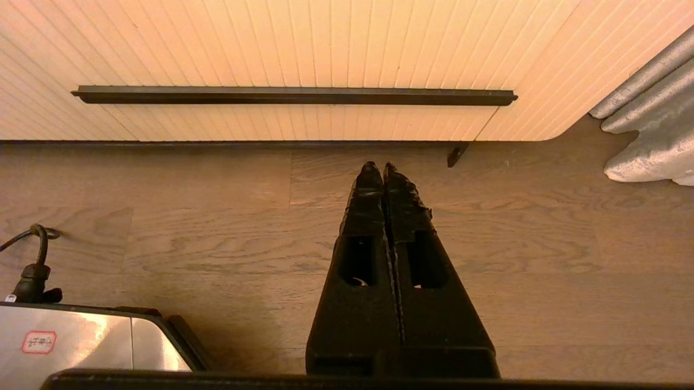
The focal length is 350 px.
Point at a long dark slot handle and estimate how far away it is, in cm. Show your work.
Position in the image: (292, 96)
Endpoints: (73, 94), (518, 97)
Apparent size = √((518 - 73)² + (97 - 94)²) = 445 px
Actual size ≈ 66.1 cm
Depth = focal length × actual size / apparent size = 350 × 66.1 / 445 = 52.0 cm
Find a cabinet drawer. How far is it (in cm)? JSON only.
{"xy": [304, 54], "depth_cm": 44.9}
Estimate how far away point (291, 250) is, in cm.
74.6
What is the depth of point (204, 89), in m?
0.509
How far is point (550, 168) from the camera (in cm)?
78.7
